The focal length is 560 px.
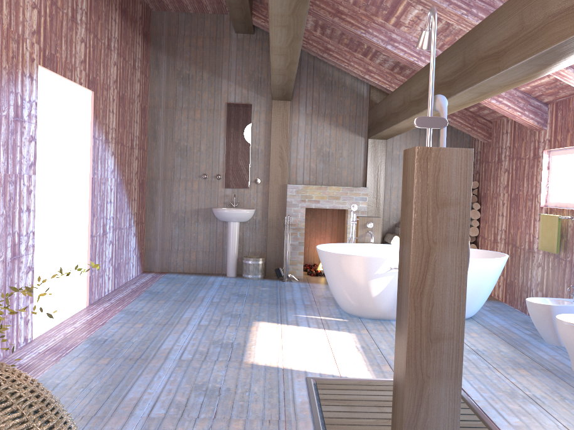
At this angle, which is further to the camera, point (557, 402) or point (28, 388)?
point (557, 402)

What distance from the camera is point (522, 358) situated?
4.35 metres

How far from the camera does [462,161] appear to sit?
2436 millimetres

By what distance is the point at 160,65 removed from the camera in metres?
7.76

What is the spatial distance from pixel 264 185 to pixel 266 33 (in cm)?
214

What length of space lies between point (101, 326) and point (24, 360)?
3.23ft

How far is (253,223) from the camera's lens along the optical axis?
790cm

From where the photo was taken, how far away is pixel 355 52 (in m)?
7.11

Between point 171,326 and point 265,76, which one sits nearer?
point 171,326

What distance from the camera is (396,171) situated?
7.91m

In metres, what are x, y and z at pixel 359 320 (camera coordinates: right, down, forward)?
(0.70, 1.02, 5.43)

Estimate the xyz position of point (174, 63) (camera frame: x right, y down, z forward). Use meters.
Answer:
(-1.57, -2.12, 7.77)

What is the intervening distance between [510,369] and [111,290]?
4.35 m

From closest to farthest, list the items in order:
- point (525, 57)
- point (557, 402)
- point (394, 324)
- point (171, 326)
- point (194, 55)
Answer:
point (525, 57)
point (557, 402)
point (171, 326)
point (394, 324)
point (194, 55)

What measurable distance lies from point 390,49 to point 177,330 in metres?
3.42

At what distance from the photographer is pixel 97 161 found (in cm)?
576

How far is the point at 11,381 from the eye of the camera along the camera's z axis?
5.24ft

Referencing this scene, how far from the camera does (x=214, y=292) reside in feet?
21.6

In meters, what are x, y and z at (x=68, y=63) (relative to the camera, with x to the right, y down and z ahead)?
(-1.91, -1.33, 4.90)

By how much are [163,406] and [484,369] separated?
2.30m

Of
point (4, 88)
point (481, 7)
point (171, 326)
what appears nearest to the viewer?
point (4, 88)

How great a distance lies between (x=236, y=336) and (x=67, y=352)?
1.32 m

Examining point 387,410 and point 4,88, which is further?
point 4,88
